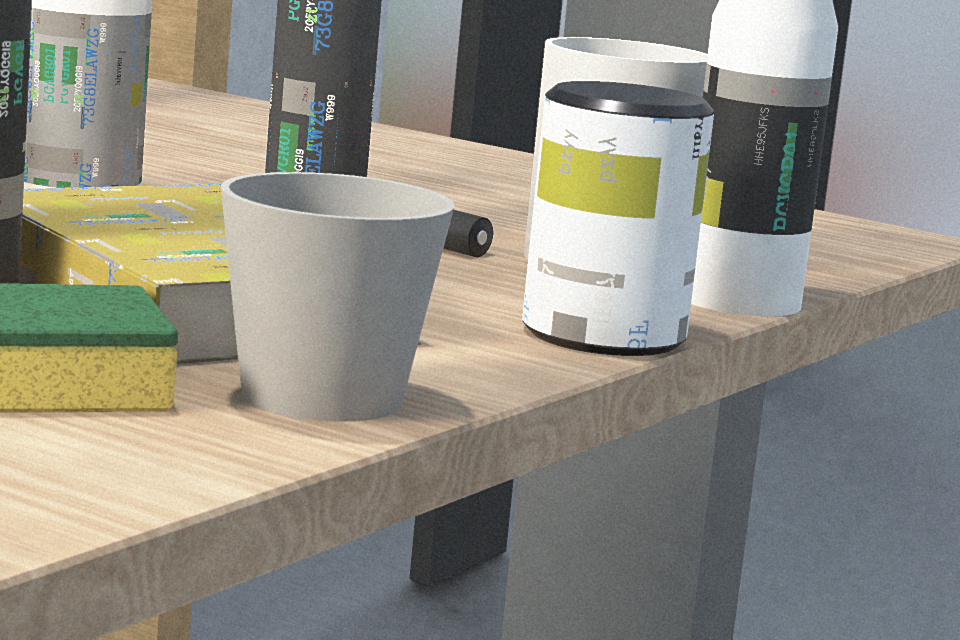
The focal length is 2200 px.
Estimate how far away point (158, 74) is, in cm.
241.9
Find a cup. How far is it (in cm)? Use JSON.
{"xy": [330, 289], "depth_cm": 79.6}
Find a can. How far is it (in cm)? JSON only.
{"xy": [617, 217], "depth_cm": 93.7}
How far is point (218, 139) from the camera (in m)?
1.404
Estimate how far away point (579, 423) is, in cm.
90.3
